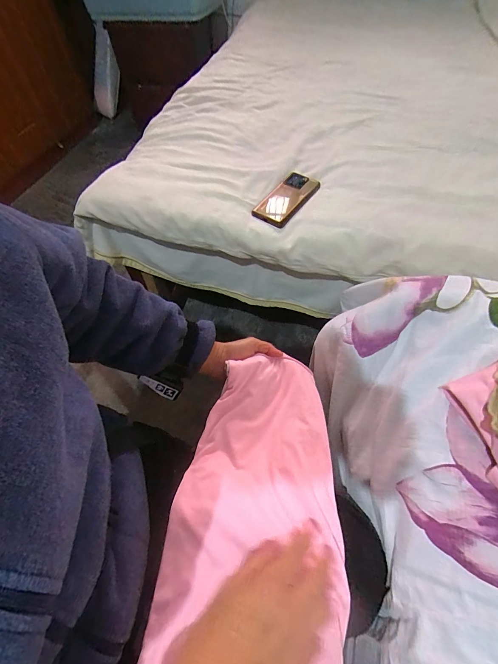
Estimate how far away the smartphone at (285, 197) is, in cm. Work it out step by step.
Edge pixels: (308, 177), (264, 222)
Actual span parallel to the image plane ≈ 13.4 cm
Span in the image = √((308 − 264)² + (222 − 177)²) = 63 px
Focal length ≈ 300 px
Depth = focal length × actual span ÷ span in the image = 300 × 13.4 ÷ 63 = 63.8 cm
